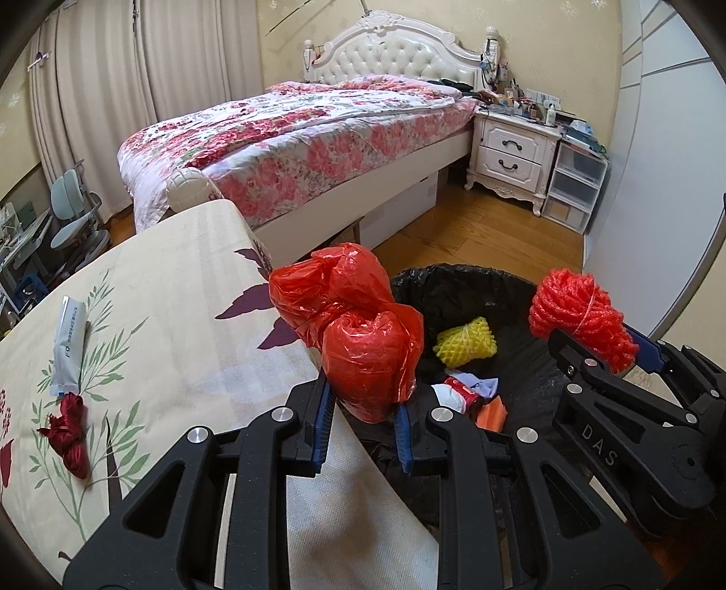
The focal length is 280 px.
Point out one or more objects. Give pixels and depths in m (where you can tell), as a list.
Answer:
- red plastic bag (363, 354): 0.088 m
- sachet (68, 345)
- table (181, 295): 0.194 m

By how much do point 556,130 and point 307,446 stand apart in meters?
1.833

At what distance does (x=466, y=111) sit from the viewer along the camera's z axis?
1238 millimetres

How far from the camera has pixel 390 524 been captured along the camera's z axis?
0.096 metres

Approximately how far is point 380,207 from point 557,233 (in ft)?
3.623

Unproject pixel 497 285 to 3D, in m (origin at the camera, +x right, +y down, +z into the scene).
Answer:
(0.156, -0.009, 0.300)

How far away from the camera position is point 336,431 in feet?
0.428

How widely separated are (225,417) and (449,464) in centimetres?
12.2

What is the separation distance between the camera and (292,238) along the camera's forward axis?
77.9 cm

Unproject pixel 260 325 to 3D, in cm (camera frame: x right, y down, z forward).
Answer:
(-6.8, 2.1, 17.5)

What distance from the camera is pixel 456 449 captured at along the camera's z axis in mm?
62

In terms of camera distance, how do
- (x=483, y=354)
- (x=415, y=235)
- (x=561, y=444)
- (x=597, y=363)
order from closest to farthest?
(x=597, y=363) → (x=561, y=444) → (x=483, y=354) → (x=415, y=235)

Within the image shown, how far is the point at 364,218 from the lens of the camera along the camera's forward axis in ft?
3.558

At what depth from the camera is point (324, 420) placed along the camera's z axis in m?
0.081

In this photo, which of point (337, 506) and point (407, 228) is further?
point (407, 228)

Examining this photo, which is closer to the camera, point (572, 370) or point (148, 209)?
point (572, 370)

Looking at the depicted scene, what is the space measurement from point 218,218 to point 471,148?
5.811 ft

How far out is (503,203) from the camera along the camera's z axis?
156.5cm
